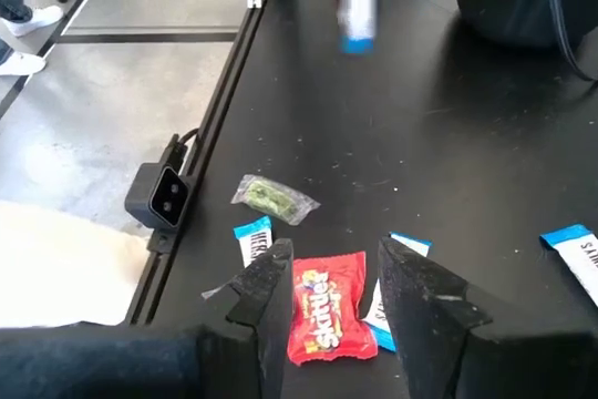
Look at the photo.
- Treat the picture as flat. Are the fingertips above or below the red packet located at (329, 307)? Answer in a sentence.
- In the picture, the fingertips are above the red packet located at (329, 307).
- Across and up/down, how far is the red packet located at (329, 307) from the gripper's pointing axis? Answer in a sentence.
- Go 0.8 cm to the right and 10.9 cm down.
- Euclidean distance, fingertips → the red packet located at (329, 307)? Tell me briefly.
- 16.2 cm.
